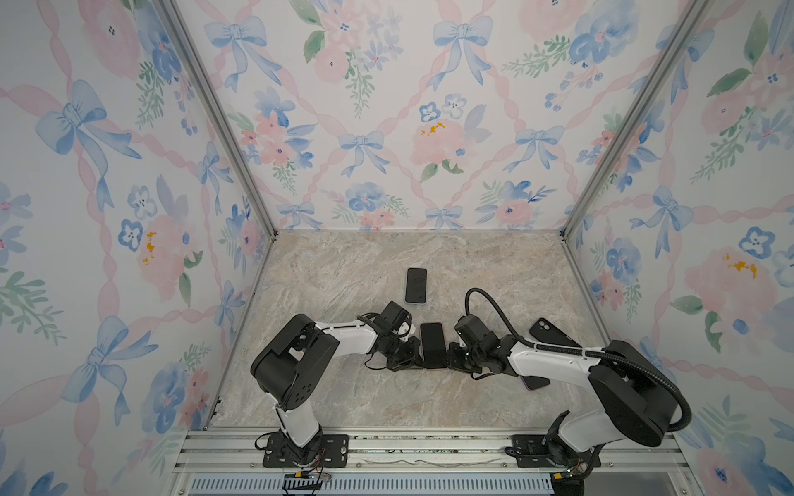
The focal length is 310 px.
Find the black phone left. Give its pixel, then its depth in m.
(416, 282), 1.073 m
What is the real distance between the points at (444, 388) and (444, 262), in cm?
45.8
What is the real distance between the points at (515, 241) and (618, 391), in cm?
81.8
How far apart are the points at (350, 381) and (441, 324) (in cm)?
32.0
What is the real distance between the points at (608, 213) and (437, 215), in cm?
58.4
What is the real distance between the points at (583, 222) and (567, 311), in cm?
38.3
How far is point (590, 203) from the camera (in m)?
1.118
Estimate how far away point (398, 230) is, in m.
1.260
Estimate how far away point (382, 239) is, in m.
1.212
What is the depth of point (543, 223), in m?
1.247
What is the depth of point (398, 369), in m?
0.835
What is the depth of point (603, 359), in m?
0.489
